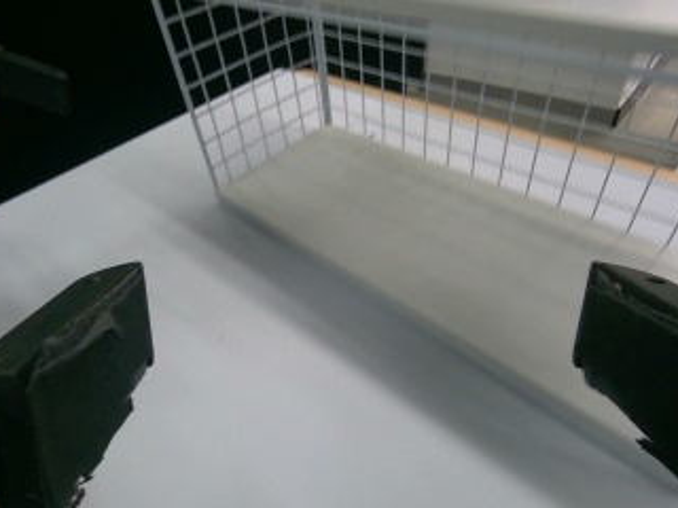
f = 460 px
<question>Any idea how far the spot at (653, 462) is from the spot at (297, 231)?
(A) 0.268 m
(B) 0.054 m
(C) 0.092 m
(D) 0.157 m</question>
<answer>A</answer>
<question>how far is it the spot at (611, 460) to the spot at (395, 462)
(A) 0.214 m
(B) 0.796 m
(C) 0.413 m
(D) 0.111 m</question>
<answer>D</answer>
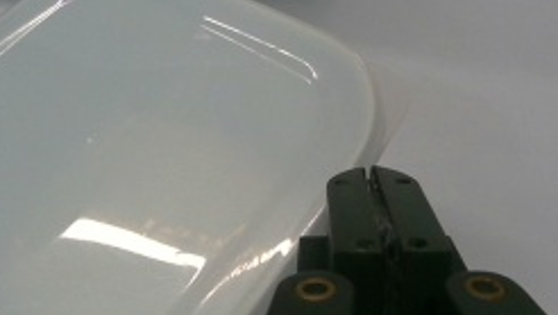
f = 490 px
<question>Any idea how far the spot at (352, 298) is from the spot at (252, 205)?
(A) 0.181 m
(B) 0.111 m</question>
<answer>B</answer>
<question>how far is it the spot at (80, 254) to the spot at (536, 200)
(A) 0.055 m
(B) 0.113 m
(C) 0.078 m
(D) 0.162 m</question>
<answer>D</answer>
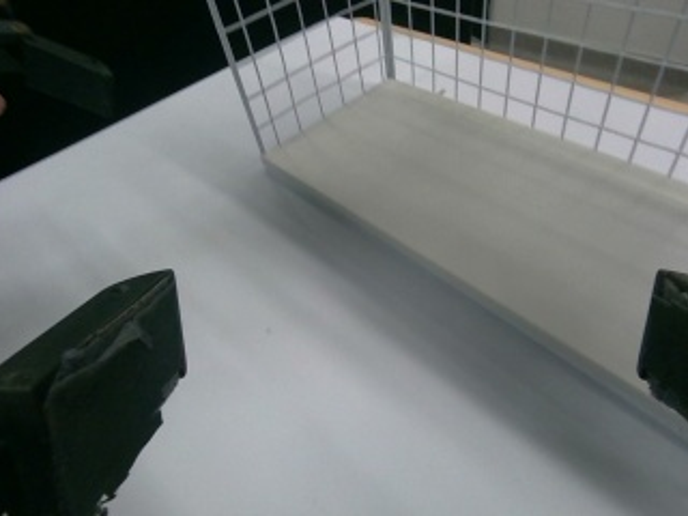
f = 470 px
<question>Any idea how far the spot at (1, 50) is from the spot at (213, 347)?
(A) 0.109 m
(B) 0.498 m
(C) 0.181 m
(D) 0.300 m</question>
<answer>C</answer>
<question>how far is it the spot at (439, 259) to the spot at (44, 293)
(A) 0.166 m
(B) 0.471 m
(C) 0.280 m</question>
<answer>C</answer>
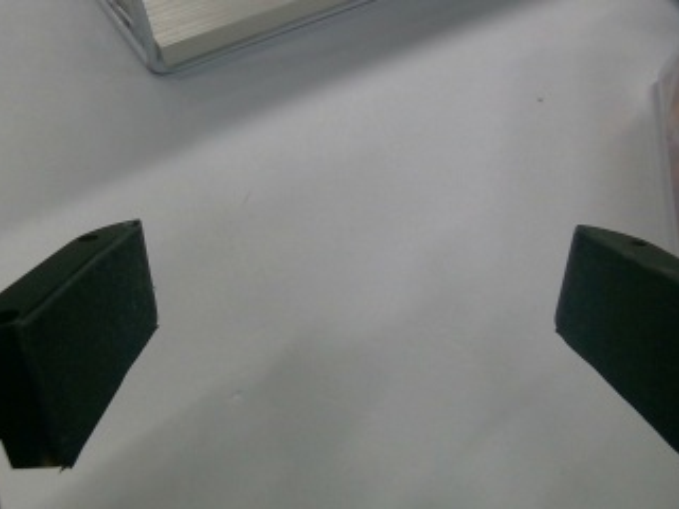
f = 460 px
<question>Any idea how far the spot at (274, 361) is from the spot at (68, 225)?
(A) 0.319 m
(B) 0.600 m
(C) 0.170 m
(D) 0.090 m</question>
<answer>D</answer>
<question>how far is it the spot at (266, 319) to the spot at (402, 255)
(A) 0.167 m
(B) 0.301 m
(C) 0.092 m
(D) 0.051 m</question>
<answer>D</answer>
